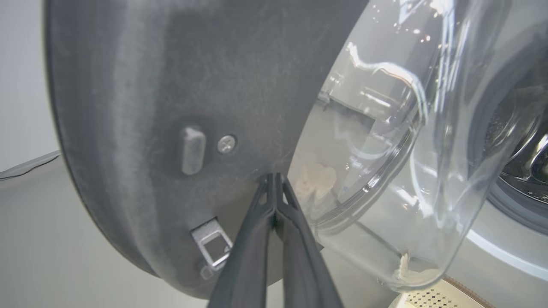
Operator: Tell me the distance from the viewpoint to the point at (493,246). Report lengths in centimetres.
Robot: 37.6
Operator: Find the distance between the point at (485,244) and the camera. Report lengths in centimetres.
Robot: 38.2
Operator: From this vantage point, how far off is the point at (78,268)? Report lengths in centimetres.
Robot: 45.3
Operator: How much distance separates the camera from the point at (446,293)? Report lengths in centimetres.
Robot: 42.3
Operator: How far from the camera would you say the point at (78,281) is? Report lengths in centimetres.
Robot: 44.0
